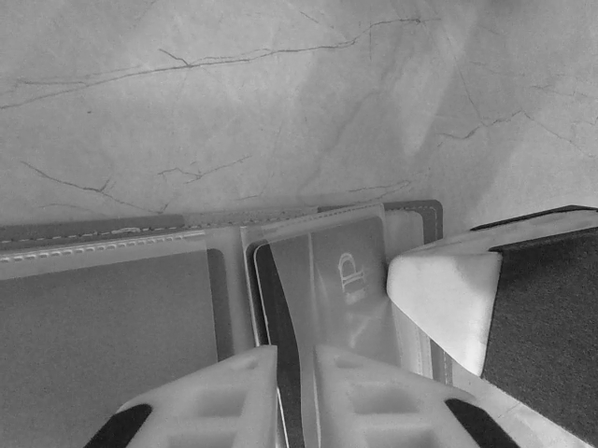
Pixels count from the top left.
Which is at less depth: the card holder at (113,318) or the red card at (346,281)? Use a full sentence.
Comparing how far the card holder at (113,318) and the red card at (346,281) are from the camera, the nearer is the card holder.
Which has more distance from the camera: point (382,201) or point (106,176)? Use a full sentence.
Depth comparison of point (106,176) and point (382,201): the farther is point (382,201).
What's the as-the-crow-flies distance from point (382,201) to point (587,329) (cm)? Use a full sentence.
Taking depth into account, point (382,201) and point (587,329) are 7.0 cm apart.
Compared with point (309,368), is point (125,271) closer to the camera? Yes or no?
Yes.
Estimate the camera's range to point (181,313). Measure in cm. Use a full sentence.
Point (181,313) sits 9.1 cm from the camera.
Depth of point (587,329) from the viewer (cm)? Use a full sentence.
From the lens, point (587,329) is about 8.7 cm away.
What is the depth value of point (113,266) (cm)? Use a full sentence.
Looking through the camera, point (113,266) is about 8.4 cm away.
